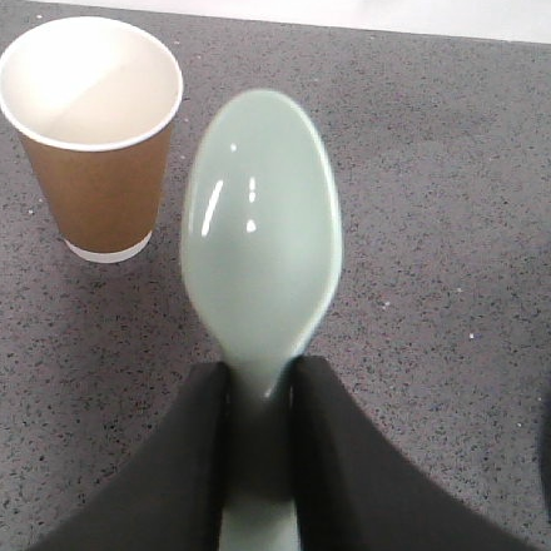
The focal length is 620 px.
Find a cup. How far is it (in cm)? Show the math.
Location: (94, 134)
Edge pixels: (57, 20), (154, 222)
Size in the image = sqrt((154 - 57)^2 + (222 - 20)^2) = 224 px
Physical size ≈ 12.6 cm
Depth = focal length * physical size / size in the image = 620 * 12.6 / 224 = 34.9 cm
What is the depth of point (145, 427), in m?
0.35
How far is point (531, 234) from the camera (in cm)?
45.9
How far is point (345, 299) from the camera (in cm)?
40.9
